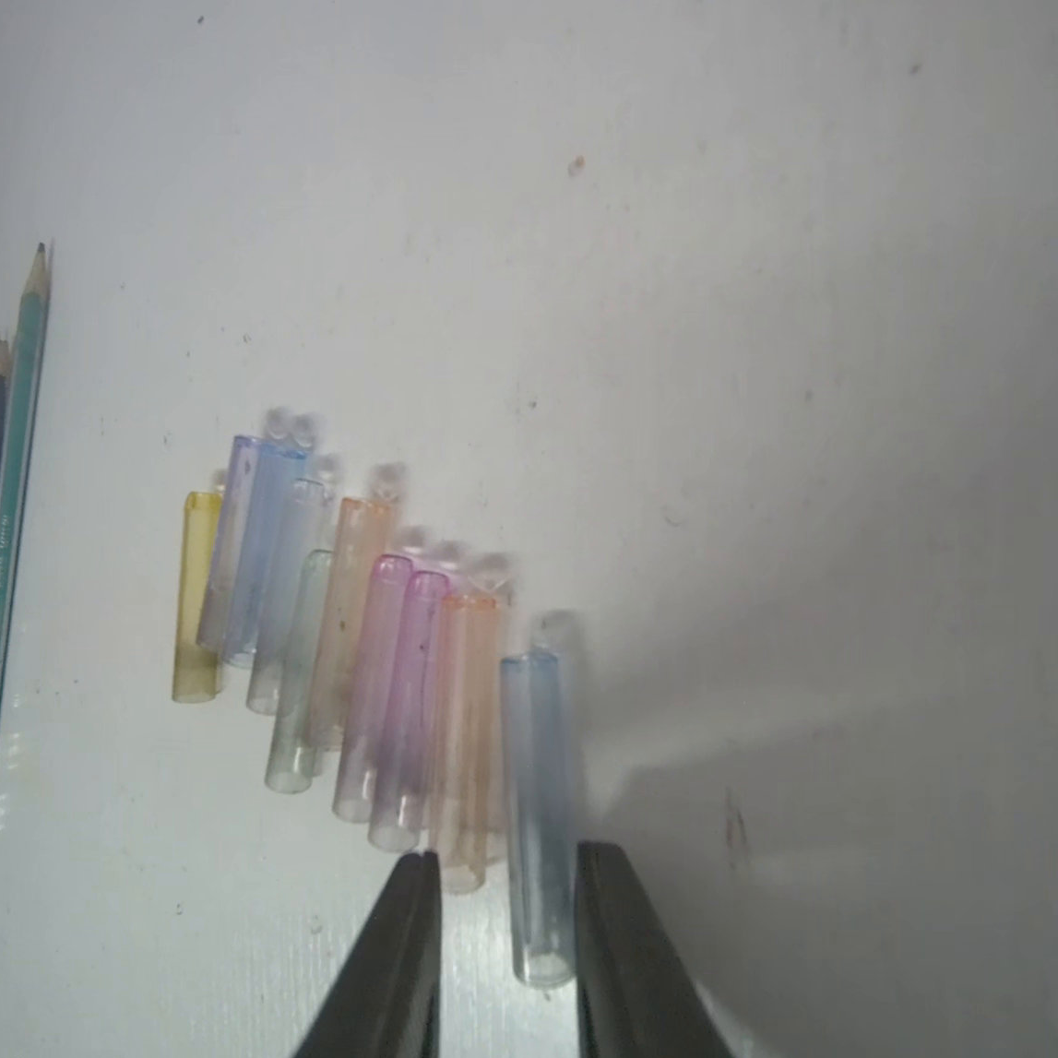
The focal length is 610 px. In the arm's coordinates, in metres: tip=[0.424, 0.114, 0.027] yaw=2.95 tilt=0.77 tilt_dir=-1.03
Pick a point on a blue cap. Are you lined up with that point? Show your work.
Blue cap: pixel (538, 798)
Going straight down, the gripper lands at: (516, 858)
Error right in the picture ≈ 0.006 m
Error up in the picture ≈ 0.011 m
Picture right, in the arm's axes = (cos(yaw), sin(yaw)) = (cos(2.95), sin(2.95)) = (-0.982, 0.190)
Picture up, in the arm's axes = (-sin(yaw), cos(yaw)) = (-0.190, -0.982)
Move = error right * picture right + error up * picture up = 0.006 * (-0.982, 0.190) + 0.011 * (-0.190, -0.982) = (-0.008, -0.010) m
Target = tip + move = (0.424, 0.114) + (-0.008, -0.010) = (0.416, 0.104) m
Length of the move = sqrt((-0.008)^2 + (-0.010)^2) = 0.013 m
Lined up (within 0.02 m)? 0.013 < 0.02, so yes
